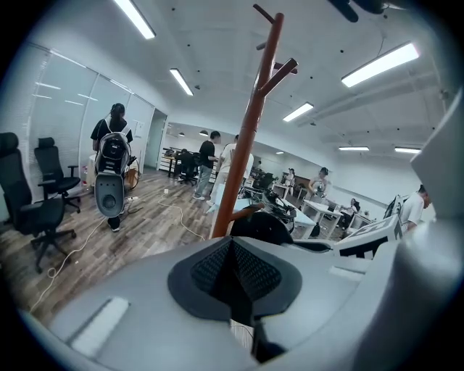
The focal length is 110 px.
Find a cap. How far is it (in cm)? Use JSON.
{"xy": [261, 226], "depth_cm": 22.8}
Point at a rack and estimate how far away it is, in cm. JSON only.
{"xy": [249, 138], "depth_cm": 19.7}
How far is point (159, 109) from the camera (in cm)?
312.5
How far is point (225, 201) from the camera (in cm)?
22.6
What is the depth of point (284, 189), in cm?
422.0
